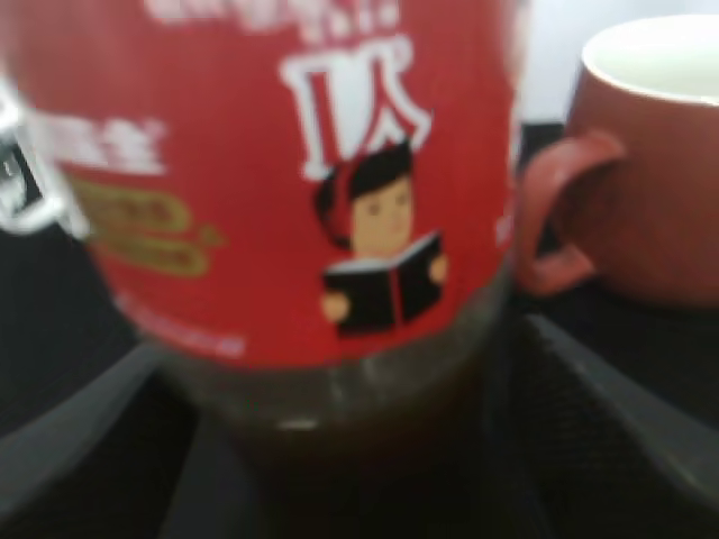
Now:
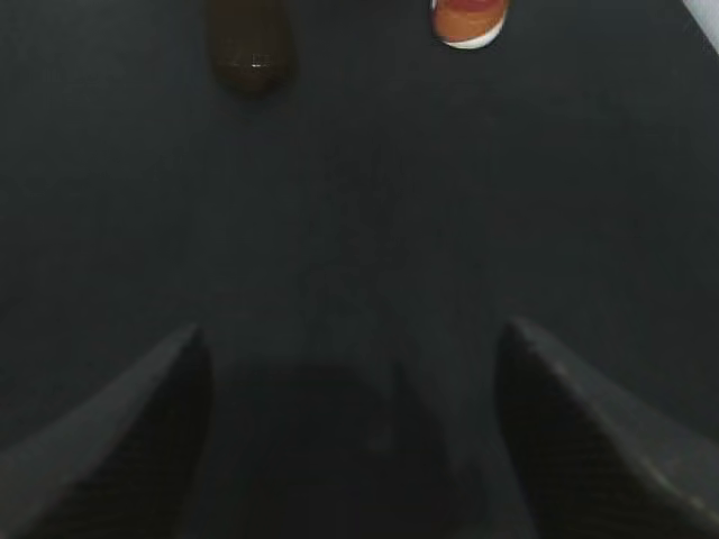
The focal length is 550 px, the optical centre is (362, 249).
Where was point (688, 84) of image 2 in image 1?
out of view
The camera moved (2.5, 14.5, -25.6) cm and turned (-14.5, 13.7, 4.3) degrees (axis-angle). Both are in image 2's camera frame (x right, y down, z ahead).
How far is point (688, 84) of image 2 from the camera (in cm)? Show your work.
Same point in image 1: out of view, so can't triangulate
Depth ~ 27.2 cm
